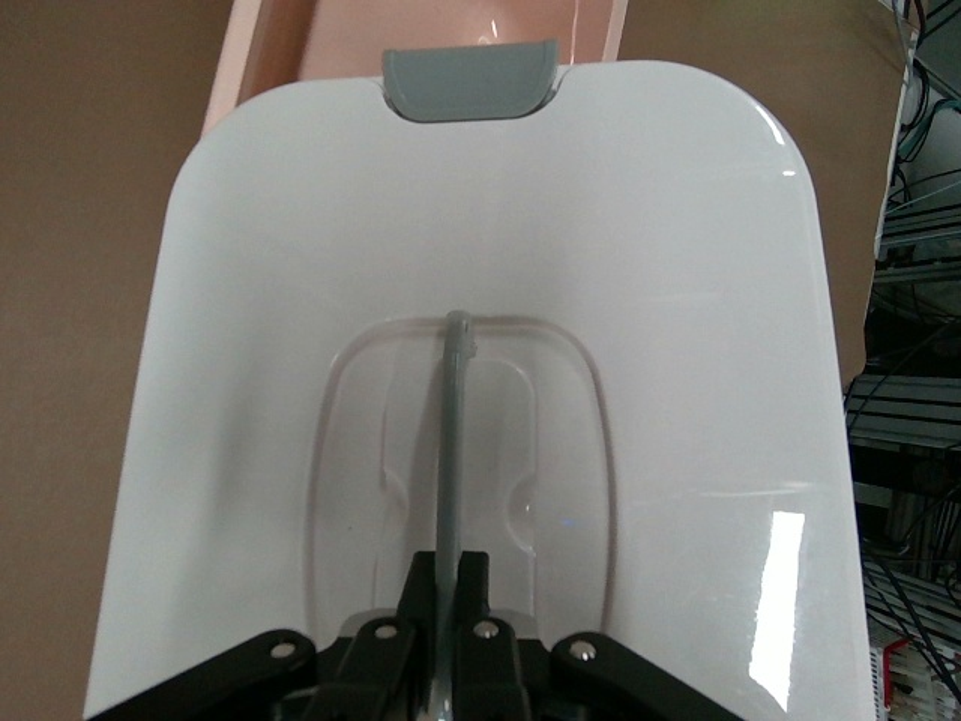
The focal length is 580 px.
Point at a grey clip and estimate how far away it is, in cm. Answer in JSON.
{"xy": [485, 81], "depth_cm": 19.6}
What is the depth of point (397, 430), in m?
0.19
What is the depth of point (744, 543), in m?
0.17
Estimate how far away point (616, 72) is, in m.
0.19
